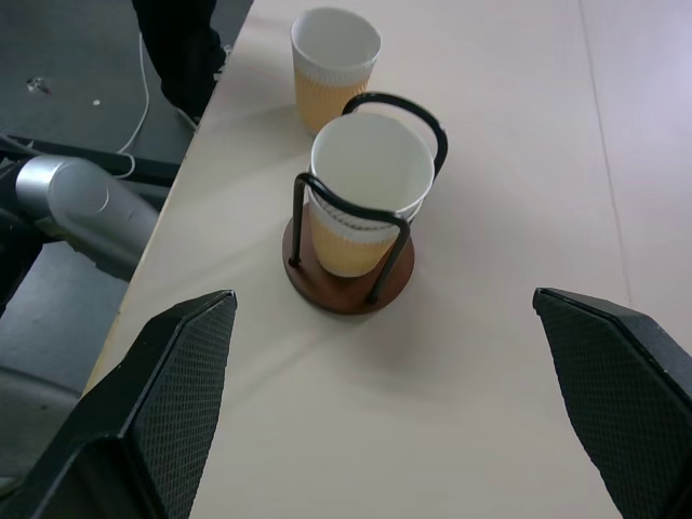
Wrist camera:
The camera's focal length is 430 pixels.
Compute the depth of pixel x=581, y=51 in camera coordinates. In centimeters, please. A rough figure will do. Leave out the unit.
50
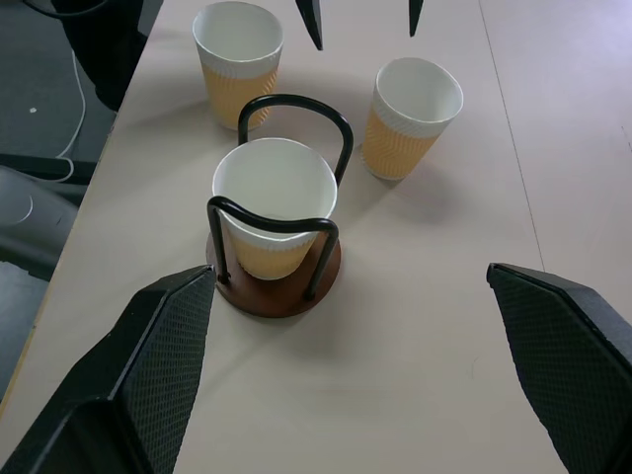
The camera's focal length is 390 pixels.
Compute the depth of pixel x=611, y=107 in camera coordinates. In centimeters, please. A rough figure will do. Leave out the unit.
47
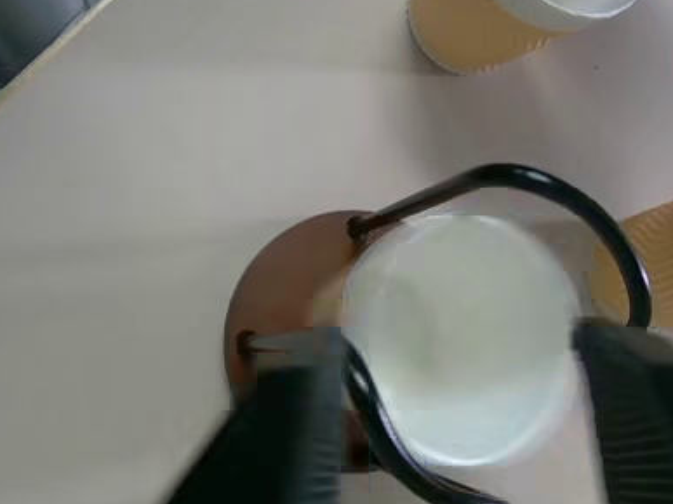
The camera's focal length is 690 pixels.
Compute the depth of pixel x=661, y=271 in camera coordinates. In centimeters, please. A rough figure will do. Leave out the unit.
28
